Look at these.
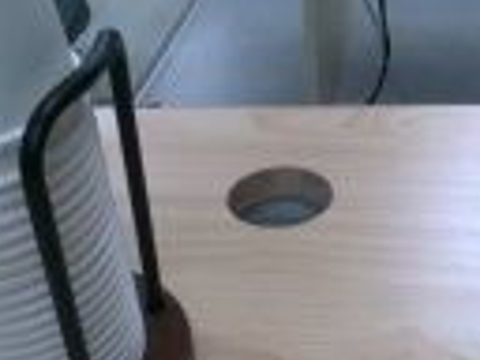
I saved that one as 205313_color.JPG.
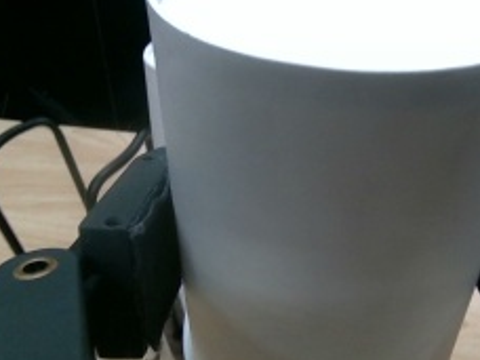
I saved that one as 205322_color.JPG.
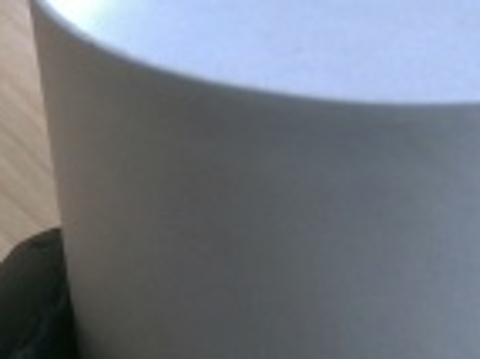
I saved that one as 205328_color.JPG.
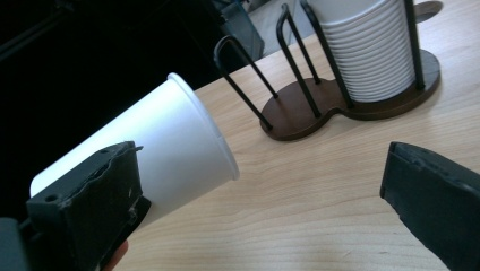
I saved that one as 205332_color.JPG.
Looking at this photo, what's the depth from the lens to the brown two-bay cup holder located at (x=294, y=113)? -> In this image, the depth of the brown two-bay cup holder located at (x=294, y=113) is roughly 32.0 centimetres.
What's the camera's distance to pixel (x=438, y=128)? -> The camera is separated from pixel (x=438, y=128) by 21.4 centimetres.
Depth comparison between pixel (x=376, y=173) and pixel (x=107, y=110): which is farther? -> Of the two, pixel (x=376, y=173) and pixel (x=107, y=110), the farther is pixel (x=107, y=110).
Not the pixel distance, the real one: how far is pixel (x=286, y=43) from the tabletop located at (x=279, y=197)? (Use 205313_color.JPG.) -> The direct distance between pixel (x=286, y=43) and the tabletop located at (x=279, y=197) works out to 167.8 centimetres.
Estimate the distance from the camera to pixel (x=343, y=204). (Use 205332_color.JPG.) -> The distance between the lens and pixel (x=343, y=204) is 21.9 centimetres.
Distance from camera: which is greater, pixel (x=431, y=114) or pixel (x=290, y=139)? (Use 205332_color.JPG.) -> Of pixel (x=431, y=114) and pixel (x=290, y=139), the one farther from the camera is pixel (x=290, y=139).
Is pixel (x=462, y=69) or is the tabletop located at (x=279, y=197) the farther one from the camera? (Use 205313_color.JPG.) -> Of the pair pixel (x=462, y=69) and the tabletop located at (x=279, y=197), the one farther out is pixel (x=462, y=69).
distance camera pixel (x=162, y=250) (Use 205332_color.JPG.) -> Relative to the camera, pixel (x=162, y=250) sits at a depth of 31.2 centimetres.
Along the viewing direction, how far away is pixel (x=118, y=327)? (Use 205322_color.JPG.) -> Pixel (x=118, y=327) sits 7.2 centimetres from the camera.
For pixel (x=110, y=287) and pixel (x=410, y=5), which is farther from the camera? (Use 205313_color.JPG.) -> Of pixel (x=110, y=287) and pixel (x=410, y=5), the more remote from the camera is pixel (x=410, y=5).
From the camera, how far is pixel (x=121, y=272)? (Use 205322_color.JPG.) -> The camera is separated from pixel (x=121, y=272) by 6.9 centimetres.
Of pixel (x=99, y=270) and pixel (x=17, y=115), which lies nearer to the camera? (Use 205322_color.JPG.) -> In the depth comparison of pixel (x=99, y=270) and pixel (x=17, y=115), the closer one is pixel (x=99, y=270).
